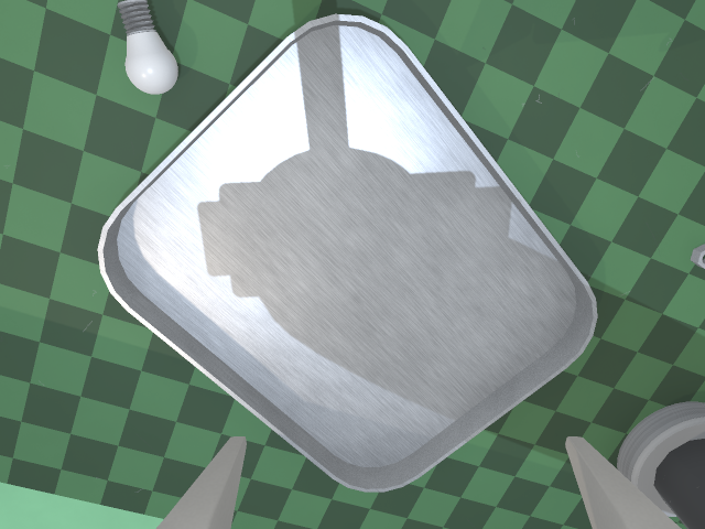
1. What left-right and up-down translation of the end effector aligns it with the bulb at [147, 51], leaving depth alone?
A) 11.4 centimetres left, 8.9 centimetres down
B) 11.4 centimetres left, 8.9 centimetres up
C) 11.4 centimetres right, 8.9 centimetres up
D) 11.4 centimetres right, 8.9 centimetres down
B)
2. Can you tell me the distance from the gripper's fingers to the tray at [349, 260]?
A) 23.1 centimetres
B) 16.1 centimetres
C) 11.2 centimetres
B)
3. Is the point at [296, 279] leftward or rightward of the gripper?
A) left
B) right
A)
